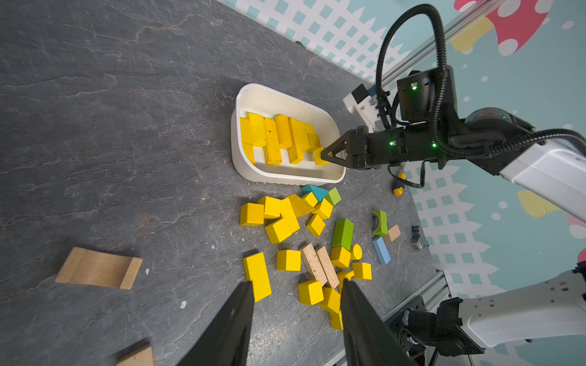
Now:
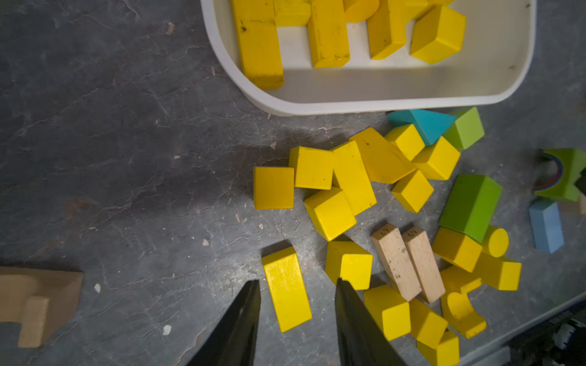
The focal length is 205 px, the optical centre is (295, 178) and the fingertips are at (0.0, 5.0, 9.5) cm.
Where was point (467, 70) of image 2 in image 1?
[328, 171]
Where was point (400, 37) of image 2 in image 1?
[301, 156]
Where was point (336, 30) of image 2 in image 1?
[276, 150]
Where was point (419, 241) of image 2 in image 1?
[322, 251]
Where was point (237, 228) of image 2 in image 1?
[230, 239]
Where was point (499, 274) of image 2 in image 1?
[362, 270]
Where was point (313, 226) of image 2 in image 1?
[270, 241]
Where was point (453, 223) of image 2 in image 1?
[336, 242]
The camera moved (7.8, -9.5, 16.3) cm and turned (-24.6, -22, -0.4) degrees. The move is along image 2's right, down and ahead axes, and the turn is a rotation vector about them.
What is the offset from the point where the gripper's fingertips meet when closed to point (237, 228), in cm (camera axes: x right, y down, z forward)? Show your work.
Match in image 1: (230, 239)
Lens distortion: small
Corrected for the turn = (230, 239) rotated by (24.6, 22, 0.4) degrees = (313, 147)
Parallax in y = 147 - 228 = -81 px
Pixels from centre = 147 - 178 = -31 px
Depth = (focal length * move down - pixels from centre * move ahead) / parallax = (205 * (-9.5) - (-31) * 16.3) / (-81) = (-1947.5 - (-505.3)) / (-81) = -1442.2 / (-81) = 17.8 cm
Right of the camera: about -5.0 cm
Down from the camera: about 4.1 cm
Offset = (right, down, depth) - fingertips = (-5.0, 4.1, 17.8) - (0.0, 5.0, 9.5) = (-5.0, -0.9, 8.3) cm
Between the fingers? no
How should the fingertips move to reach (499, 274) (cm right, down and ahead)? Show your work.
Match in image 1: (362, 270)
Lens distortion: small
Corrected for the turn = (362, 270) rotated by (24.6, 22, 0.4) degrees = (454, 185)
Parallax in y = 185 - 274 = -89 px
Pixels from centre = 185 - 178 = 7 px
Depth = (focal length * move down - pixels from centre * move ahead) / parallax = (205 * (-9.5) - 7 * 16.3) / (-89) = (-1947.5 - 114.1) / (-89) = -2061.6 / (-89) = 23.2 cm
Right of the camera: about 23.2 cm
Down from the camera: about 10.3 cm
Offset = (right, down, depth) - fingertips = (23.2, 10.3, 23.2) - (0.0, 5.0, 9.5) = (23.2, 5.3, 13.7) cm
Between the fingers? no
